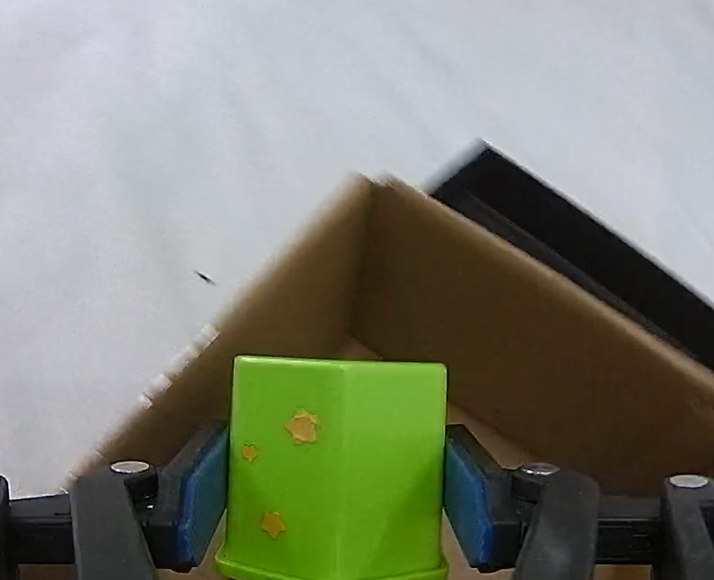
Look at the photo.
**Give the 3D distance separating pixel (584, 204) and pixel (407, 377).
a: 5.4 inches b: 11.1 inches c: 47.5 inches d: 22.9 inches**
b

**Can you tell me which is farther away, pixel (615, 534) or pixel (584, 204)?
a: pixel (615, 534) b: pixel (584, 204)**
b

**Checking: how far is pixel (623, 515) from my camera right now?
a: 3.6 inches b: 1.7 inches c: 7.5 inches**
a

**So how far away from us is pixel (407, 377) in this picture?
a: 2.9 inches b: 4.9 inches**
b

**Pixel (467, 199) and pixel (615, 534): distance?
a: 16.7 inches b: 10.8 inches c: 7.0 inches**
b

